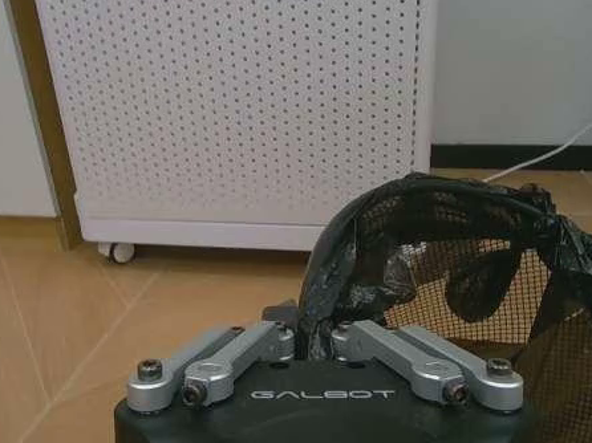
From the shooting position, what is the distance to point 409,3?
631 millimetres

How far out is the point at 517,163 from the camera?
1.21m

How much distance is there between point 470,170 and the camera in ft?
3.99

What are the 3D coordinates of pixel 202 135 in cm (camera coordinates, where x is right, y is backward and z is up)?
(-13.7, -75.5, 12.5)

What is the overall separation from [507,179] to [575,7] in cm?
37.6

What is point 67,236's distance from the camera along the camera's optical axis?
3.090ft

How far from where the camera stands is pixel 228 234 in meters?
0.82

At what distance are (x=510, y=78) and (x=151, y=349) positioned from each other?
3.065 feet

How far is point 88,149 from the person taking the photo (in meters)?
0.80

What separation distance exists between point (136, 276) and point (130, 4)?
42.8cm

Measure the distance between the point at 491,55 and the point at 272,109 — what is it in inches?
25.64

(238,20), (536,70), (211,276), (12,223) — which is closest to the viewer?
(238,20)

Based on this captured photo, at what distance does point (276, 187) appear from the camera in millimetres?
771

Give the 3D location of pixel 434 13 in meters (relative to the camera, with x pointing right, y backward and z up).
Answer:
(0.173, -0.647, 0.260)

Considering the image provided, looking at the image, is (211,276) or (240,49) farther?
(211,276)

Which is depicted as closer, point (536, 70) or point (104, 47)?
point (104, 47)

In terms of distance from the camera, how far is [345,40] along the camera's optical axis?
2.171ft

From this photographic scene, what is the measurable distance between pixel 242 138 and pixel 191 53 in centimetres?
13.6

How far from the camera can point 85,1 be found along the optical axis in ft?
2.28

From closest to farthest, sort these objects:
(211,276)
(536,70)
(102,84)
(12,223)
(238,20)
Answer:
(238,20)
(102,84)
(211,276)
(12,223)
(536,70)

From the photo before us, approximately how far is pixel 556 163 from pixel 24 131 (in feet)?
3.60

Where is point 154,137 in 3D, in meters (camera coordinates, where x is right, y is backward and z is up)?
(-0.212, -0.771, 0.126)

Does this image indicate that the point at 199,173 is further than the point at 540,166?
No
